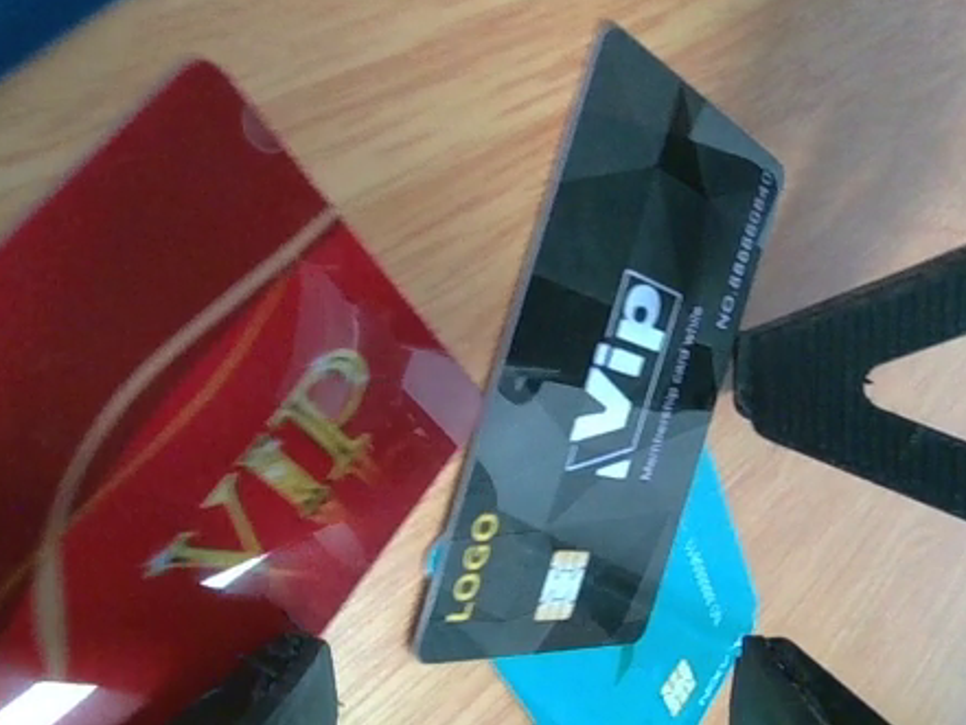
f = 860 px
1. In a re-render with exponential distance fog, which would show stronger contrast, the thin card at (616, 349) or the red card at (161, 432)? Return JSON.
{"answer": "the red card"}
2. If the thin card at (616, 349) were picked up and set down right beside the red card at (161, 432), would it have moved mostly toward the camera or away from the camera? Return JSON.
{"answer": "toward the camera"}
3. If the image centre were the origin and the x-axis pointed left, would the red card at (161, 432)'s x value be positive or negative? Return JSON.
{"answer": "positive"}
4. Coming at the red card at (161, 432) from the side opposite the thin card at (616, 349): is that the left or right in the camera image? Return JSON.
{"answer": "left"}
